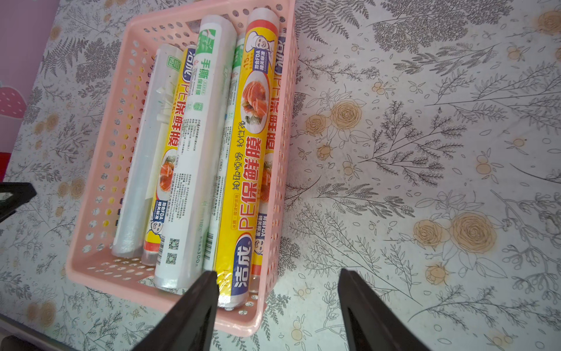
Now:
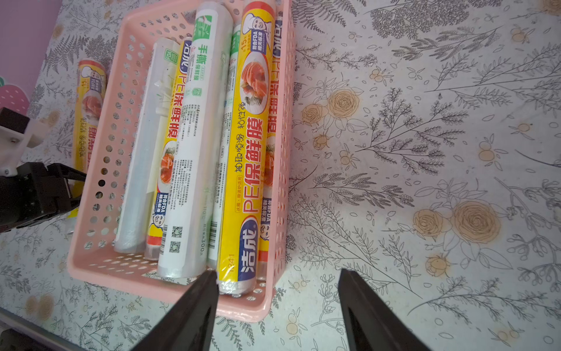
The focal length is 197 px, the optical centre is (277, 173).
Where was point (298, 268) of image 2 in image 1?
[303, 276]
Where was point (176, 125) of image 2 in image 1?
[177, 134]
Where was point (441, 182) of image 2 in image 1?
[440, 193]
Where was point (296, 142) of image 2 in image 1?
[300, 152]
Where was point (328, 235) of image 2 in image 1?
[332, 244]
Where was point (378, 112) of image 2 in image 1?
[380, 124]
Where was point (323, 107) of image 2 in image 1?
[326, 118]
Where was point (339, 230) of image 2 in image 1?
[343, 239]
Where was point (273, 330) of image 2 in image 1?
[278, 336]
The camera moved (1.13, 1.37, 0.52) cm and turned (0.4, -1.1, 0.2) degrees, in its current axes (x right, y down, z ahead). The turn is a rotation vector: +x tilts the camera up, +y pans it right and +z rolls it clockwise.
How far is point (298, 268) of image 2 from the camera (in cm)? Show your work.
In image 1: (303, 276)
Lens distortion: small, but non-square pixels can throw off triangulation
Estimated depth ≈ 23.5 cm
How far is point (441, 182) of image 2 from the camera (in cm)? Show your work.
In image 1: (440, 193)
Lens distortion: small
Corrected for the turn = (440, 193) rotated by (-0.4, 1.1, -0.2) degrees = (447, 194)
Disparity in y = 194 - 182 = 12 px
Pixels from centre = 194 - 173 = 21 px
Depth = (focal length × move down - pixels from centre × move ahead) / disparity = (197 × 1.37 - 21 × 0.52) / 12 = (269.89 - 10.92) / 12 = 258.97 / 12 = 21.6 cm
